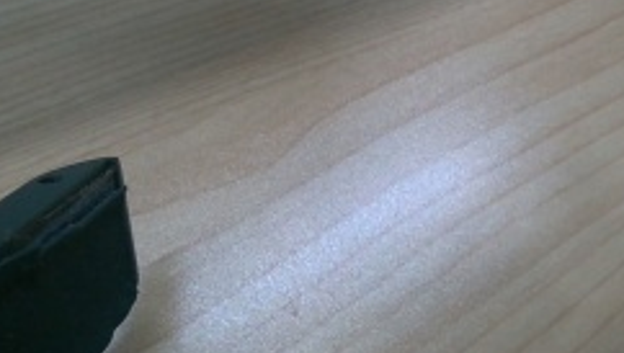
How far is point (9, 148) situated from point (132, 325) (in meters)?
0.048

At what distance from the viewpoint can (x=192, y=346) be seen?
0.350 ft

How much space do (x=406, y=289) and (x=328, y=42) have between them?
0.211 feet

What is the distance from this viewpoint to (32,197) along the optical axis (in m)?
0.075

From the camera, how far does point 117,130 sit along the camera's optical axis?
0.127m

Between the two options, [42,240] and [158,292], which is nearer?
[42,240]

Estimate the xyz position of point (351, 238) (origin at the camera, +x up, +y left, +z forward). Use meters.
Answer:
(-0.013, -0.009, 0.117)

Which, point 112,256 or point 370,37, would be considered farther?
point 370,37

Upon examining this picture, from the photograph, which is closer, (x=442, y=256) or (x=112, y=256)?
(x=112, y=256)

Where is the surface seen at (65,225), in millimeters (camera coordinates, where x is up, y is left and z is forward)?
(-6, 30, 73)

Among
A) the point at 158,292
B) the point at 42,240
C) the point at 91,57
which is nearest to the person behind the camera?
the point at 42,240

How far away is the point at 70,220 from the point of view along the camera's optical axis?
2.90 inches

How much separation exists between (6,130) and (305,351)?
79 millimetres

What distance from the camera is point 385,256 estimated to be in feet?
0.378

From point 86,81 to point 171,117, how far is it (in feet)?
0.070

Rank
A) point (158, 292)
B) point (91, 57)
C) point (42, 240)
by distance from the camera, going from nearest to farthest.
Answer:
point (42, 240)
point (158, 292)
point (91, 57)

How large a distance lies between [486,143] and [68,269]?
9.2cm

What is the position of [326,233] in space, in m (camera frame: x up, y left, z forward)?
(-0.012, -0.003, 0.117)

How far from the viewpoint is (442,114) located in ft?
0.430

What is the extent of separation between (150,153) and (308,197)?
0.035 metres

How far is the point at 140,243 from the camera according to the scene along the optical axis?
11.5 centimetres

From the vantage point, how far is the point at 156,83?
0.132 meters

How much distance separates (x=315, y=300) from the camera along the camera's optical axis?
0.111m
